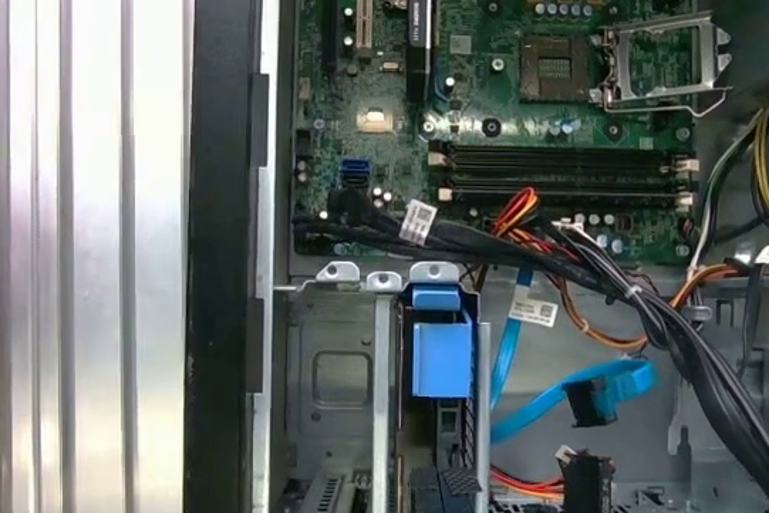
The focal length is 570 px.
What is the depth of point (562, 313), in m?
0.356
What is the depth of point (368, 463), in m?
0.346
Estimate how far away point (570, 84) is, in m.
0.340
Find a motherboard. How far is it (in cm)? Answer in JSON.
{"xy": [465, 80], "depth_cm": 34.1}
